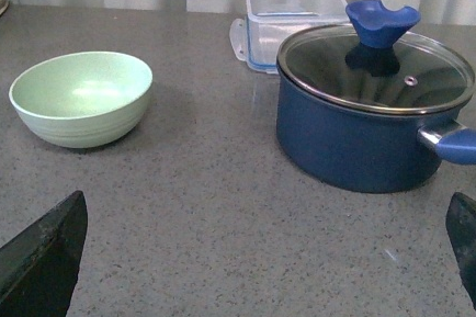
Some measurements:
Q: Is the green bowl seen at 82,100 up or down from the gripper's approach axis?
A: You'd move down.
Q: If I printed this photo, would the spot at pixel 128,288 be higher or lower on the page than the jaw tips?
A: The spot at pixel 128,288 is lower in the photo.
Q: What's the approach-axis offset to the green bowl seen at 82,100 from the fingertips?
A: Around 34.4 centimeters forward.
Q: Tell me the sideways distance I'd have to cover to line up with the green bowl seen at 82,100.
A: That's 16.5 centimeters to the left.
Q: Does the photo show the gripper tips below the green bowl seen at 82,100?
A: Yes.
